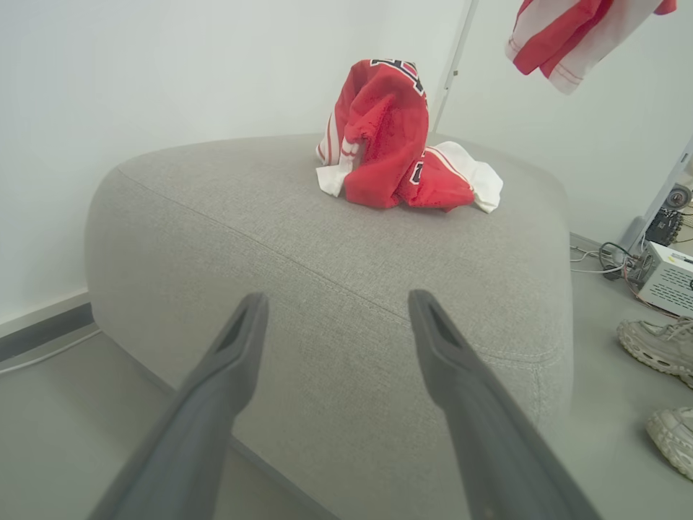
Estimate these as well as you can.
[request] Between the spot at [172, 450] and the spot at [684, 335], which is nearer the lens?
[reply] spot at [172, 450]
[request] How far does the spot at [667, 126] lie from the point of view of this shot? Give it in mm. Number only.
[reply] 1184
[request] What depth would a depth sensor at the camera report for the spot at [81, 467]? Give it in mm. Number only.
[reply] 420
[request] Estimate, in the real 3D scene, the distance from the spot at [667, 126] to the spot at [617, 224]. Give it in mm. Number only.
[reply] 370
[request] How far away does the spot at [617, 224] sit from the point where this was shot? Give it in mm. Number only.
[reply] 1351
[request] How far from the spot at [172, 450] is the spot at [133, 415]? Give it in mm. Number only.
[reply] 556
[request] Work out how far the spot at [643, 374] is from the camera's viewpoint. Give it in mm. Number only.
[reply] 821
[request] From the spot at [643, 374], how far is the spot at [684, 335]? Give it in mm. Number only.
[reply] 146
